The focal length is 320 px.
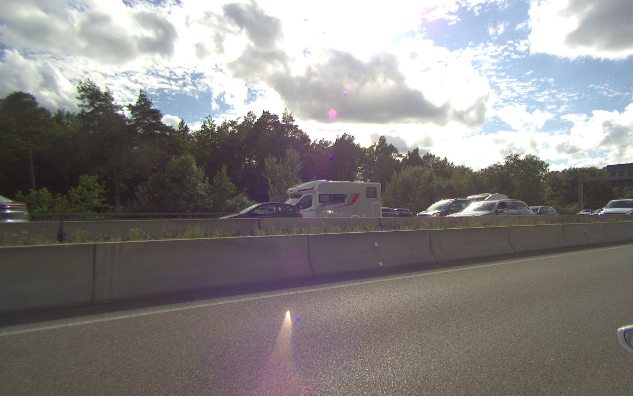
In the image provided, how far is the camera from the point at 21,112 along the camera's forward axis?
40031 millimetres

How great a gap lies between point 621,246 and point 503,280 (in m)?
8.94

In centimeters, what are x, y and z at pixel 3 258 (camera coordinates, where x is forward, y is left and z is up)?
(417, 405, -72)

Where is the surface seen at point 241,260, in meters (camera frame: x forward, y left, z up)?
(5.70, 1.37, -1.01)

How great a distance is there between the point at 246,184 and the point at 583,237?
5135cm

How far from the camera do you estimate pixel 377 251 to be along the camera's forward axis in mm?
7310

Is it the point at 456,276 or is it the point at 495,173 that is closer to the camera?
the point at 456,276

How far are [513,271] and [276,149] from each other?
5005cm

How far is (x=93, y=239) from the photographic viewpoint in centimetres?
503

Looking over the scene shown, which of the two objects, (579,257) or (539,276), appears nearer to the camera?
(539,276)

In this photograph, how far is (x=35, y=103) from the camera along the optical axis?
39868 millimetres

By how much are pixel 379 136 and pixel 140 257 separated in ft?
254

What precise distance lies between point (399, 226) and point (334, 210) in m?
10.8

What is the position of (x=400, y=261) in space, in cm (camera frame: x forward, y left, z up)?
(747, -187, -135)

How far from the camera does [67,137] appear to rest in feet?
151

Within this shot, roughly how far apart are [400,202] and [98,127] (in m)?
40.6

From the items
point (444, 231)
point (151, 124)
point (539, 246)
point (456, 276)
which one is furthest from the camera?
point (151, 124)

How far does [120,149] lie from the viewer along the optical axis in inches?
1631

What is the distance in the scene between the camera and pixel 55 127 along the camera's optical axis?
48.9 m

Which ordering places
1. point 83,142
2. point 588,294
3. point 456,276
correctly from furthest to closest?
point 83,142
point 456,276
point 588,294

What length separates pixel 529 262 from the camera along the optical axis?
805 centimetres

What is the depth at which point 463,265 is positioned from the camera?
757cm

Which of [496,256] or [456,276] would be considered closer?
[456,276]
